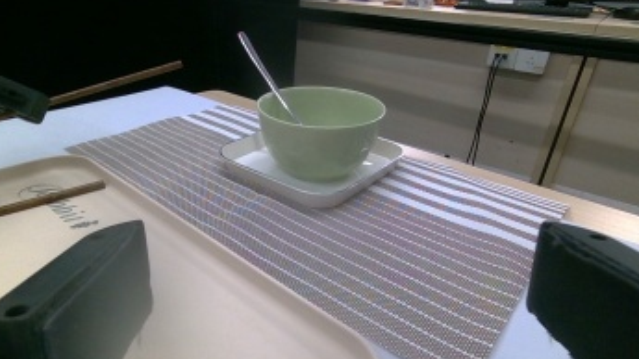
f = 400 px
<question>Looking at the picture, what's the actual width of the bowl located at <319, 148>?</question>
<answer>Roughly 10.1cm.</answer>
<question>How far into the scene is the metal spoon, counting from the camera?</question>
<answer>Roughly 41.3cm.</answer>
